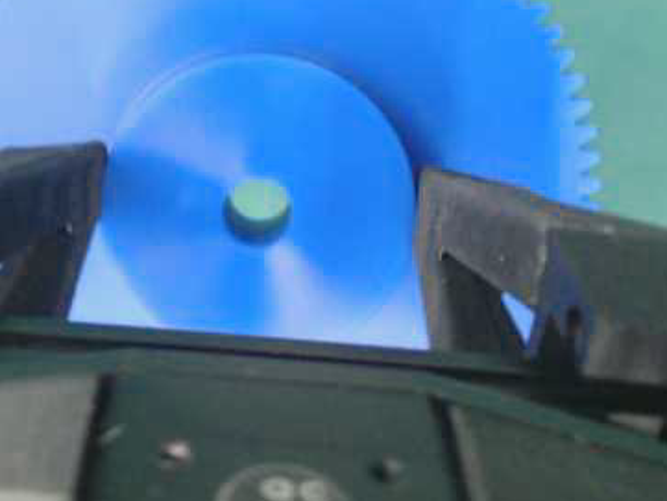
viewer distance to the spot at pixel (167, 207): 181 millimeters
3D distance between the spot at pixel (167, 207) and the spot at pixel (472, 496): 101 millimeters
the spot at pixel (472, 496) camera range: 90 millimeters
